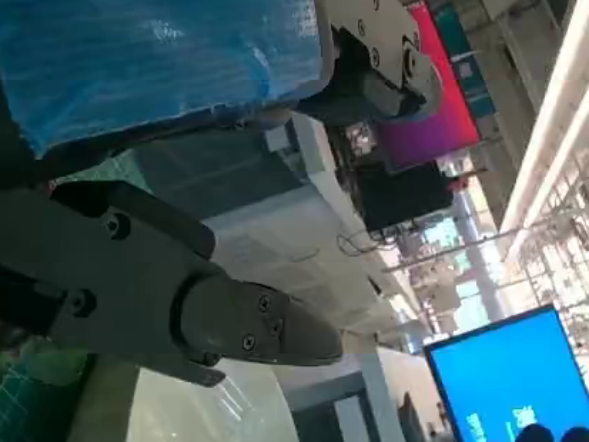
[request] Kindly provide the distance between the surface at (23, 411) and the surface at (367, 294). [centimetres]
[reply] 302 cm
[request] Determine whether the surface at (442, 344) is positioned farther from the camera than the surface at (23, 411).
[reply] yes
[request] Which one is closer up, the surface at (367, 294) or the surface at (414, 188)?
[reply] the surface at (414, 188)
